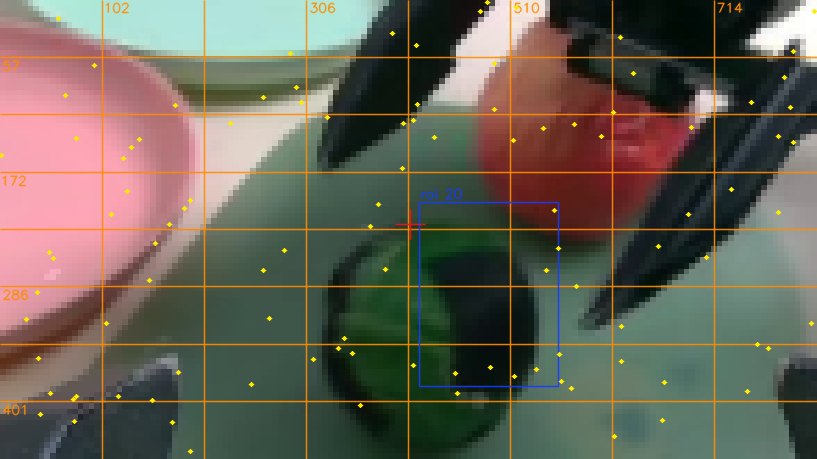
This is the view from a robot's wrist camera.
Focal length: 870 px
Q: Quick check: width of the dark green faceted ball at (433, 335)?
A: 0.056 m
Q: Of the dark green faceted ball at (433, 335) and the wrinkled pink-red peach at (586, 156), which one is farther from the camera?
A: the wrinkled pink-red peach
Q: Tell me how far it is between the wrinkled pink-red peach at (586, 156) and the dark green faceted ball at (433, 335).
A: 0.106 m
